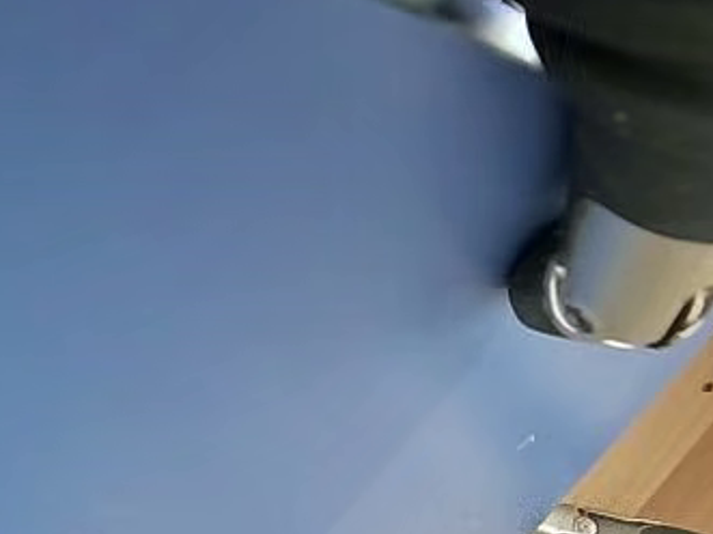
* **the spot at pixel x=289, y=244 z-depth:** 8.1 cm.
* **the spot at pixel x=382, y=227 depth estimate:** 8.8 cm.
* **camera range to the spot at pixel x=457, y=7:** 8.3 cm.
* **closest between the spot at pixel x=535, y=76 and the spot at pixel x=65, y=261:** The spot at pixel x=65, y=261.
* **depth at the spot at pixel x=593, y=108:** 7.6 cm.
